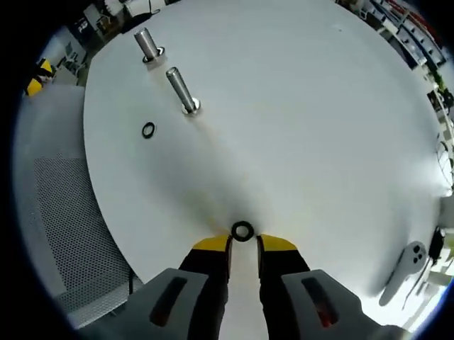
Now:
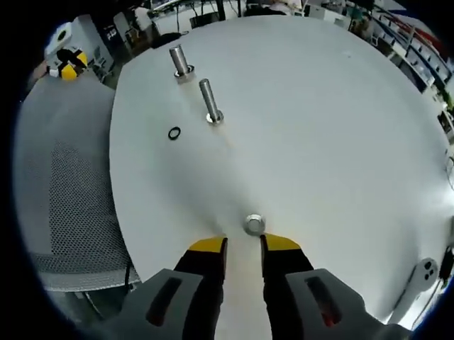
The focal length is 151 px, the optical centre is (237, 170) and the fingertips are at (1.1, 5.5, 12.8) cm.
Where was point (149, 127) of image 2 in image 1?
[122, 126]
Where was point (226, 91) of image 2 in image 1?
[201, 75]
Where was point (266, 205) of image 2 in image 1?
[258, 204]
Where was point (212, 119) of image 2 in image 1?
[187, 110]
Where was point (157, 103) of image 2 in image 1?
[127, 96]
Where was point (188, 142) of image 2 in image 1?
[164, 139]
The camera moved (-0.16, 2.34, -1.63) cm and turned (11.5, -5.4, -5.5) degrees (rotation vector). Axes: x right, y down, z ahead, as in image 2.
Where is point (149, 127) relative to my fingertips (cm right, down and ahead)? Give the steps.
In image 1: (122, 126)
Lens distortion: too large to triangulate
Depth by eye ~ 18.6 cm
Right of the camera ~ -12.8 cm
Down from the camera ~ -6.2 cm
From the fingertips = (right, down, depth) - fingertips = (-12.8, -6.2, 18.6) - (1.1, 5.5, 12.8) = (-13.9, -11.7, 5.8) cm
Is that point where the fingertips would close? no
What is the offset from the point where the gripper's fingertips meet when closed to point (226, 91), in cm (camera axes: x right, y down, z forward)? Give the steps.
In image 1: (201, 75)
Lens distortion: too large to triangulate
Depth by eye ~ 19.4 cm
Right of the camera ~ -1.5 cm
Down from the camera ~ -11.2 cm
From the fingertips = (right, down, depth) - fingertips = (-1.5, -11.2, 19.4) - (1.1, 5.5, 12.8) = (-2.6, -16.7, 6.6) cm
Is that point where the fingertips would close? no
